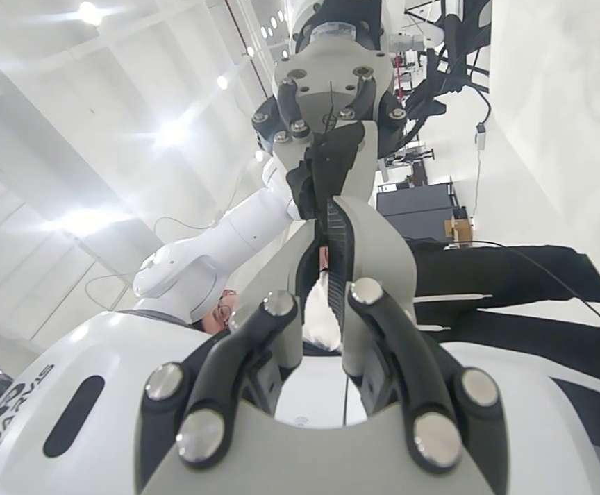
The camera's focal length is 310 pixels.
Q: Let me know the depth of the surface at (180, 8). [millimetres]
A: 4831 millimetres
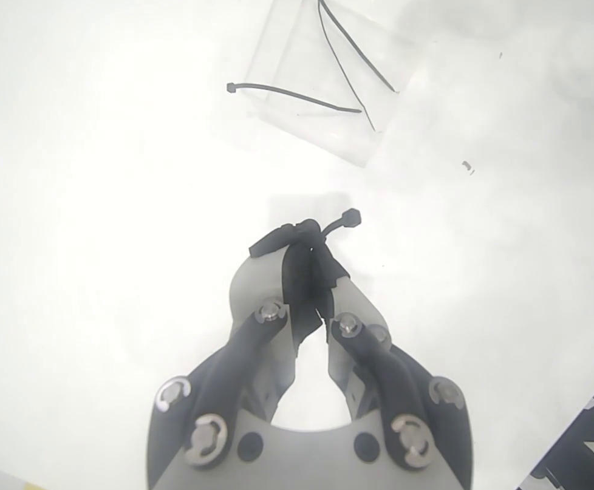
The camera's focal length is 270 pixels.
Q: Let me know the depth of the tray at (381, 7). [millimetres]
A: 195 millimetres
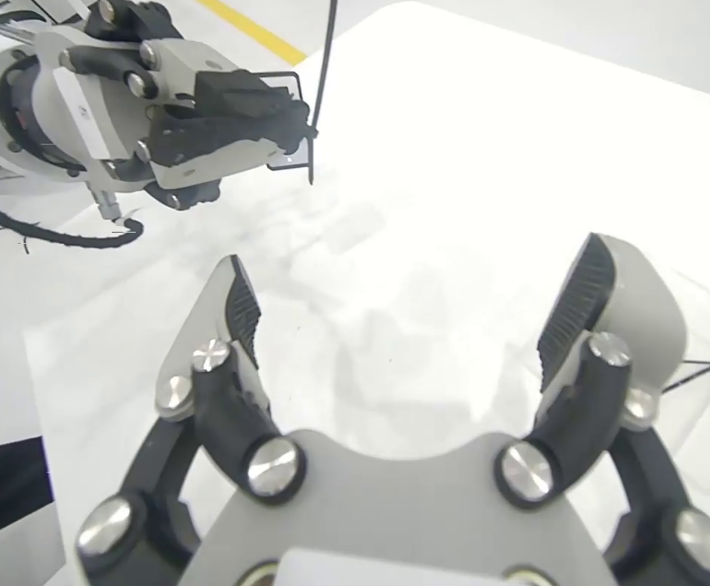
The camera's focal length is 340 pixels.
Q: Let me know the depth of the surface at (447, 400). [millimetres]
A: 232 millimetres
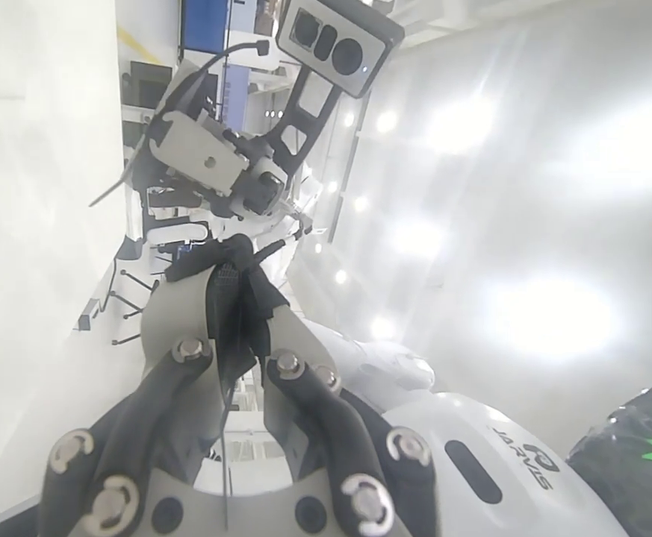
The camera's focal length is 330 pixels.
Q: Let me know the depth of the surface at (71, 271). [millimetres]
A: 371 millimetres
